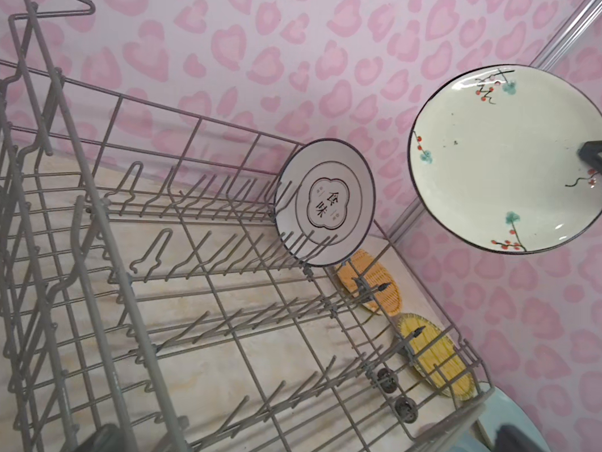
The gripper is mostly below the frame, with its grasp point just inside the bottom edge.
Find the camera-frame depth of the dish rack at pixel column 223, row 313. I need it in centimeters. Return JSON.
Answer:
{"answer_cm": 50.4}
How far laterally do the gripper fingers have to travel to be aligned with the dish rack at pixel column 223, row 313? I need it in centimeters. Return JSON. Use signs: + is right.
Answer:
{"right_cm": -10.2}
